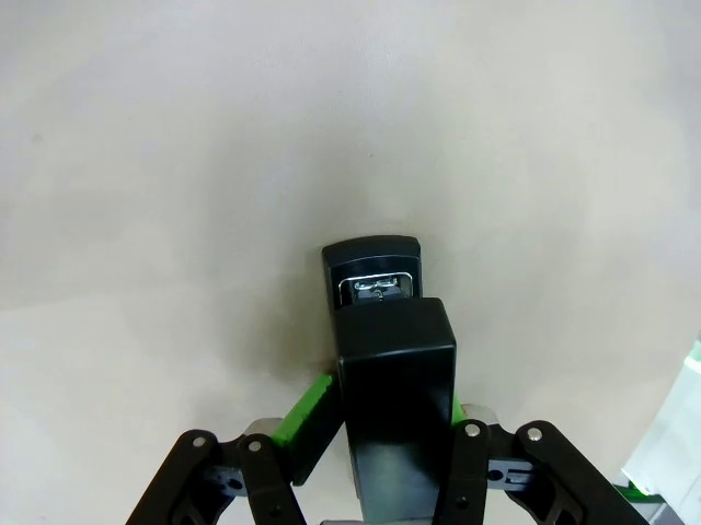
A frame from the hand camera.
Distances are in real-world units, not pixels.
**Question:** Measure how far pixel (182,91) and pixel (291,443) are from each other.
**Answer:** about 4.5 inches

**Question:** What's the range from the camera to pixel (674,218)?
**Answer:** about 5.6 inches

**Question:** Estimate the distance that separates pixel (169,174) and pixel (484,25).
**Answer:** about 4.7 inches

**Question:** Which of pixel (291,443) and pixel (411,213) is the camera farther from?
**Answer:** pixel (411,213)

**Question:** depth of pixel (484,25)
**Answer:** about 4.5 inches

